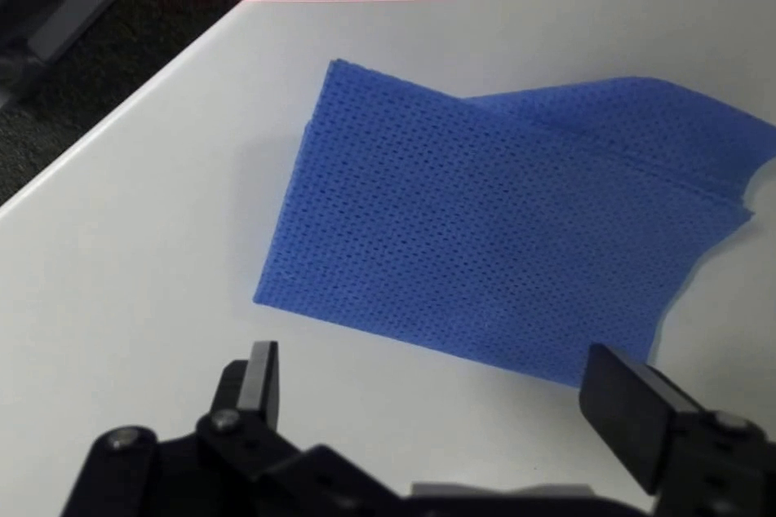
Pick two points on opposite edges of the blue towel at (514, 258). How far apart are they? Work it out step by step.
Physical span: about 12.5 cm
Edge pixels: (487, 364), (561, 85)
Span in the image = sqrt((561 - 487)^2 + (364 - 85)^2) = 289 px
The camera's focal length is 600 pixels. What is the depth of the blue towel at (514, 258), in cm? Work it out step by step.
Distance from the camera = focal length * physical span / span in the image = 600 * 12.5 / 289 = 26.0 cm
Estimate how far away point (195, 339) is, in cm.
27.5
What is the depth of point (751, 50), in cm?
25.4
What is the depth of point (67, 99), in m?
1.036
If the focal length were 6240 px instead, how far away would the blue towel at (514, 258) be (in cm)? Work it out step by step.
Distance from the camera = focal length * physical span / span in the image = 6240 * 12.5 / 289 = 269.9 cm
